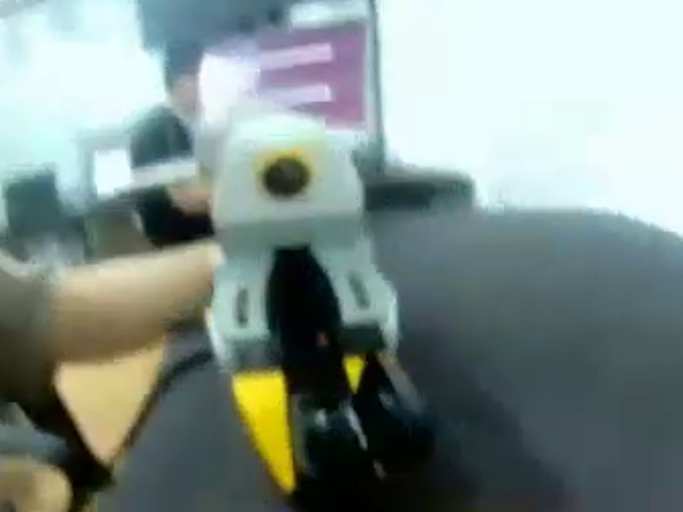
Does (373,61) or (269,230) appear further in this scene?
(373,61)

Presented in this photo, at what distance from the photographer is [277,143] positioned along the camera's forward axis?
0.644 feet

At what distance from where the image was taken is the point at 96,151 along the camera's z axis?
84.99 inches

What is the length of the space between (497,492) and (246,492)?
94 millimetres

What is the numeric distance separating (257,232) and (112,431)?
1.534 m

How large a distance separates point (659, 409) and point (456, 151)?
137.4cm

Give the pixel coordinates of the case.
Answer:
(364, 425)

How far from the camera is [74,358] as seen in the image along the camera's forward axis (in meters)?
0.328

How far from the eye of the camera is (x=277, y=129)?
7.93 inches

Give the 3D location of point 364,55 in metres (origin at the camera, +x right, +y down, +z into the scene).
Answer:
(0.036, -0.345, 0.678)

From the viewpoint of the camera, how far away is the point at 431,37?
143.9cm

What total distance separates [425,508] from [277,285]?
13.3cm

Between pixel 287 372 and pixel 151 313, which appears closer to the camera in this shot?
pixel 287 372

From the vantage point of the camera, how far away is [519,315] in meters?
0.278

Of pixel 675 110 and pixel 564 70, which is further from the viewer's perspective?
pixel 564 70

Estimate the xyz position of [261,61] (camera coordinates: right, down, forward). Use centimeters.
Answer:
(-15.3, -37.7, 75.7)

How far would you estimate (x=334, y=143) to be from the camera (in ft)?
0.668

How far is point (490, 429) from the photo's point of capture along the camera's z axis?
166mm
